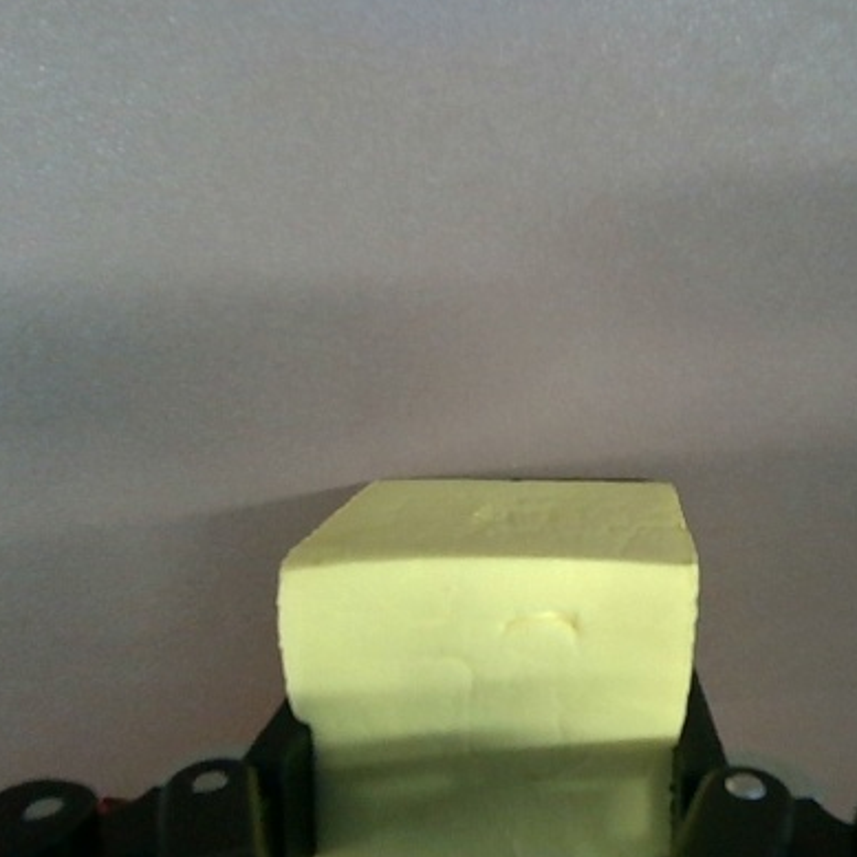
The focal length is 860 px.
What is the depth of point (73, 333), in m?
0.166
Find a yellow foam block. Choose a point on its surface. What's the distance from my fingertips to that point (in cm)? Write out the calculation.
Where the fingertips would meet: at (502, 731), depth ≈ 16.4 cm
Yellow foam block: at (487, 639), depth ≈ 12.0 cm
Ahead = object depth − fingertip depth = 12.0 − 16.4 = -4.4 cm
Right of the fingertips ≈ 0.1 cm
Down from the fingertips ≈ -3.0 cm
Total distance = √(ahead² + right² + down²) = √((-4.4)² + 0.1² + (-3.0)²) = 5.3 cm
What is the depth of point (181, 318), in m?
0.167
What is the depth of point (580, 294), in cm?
17.2
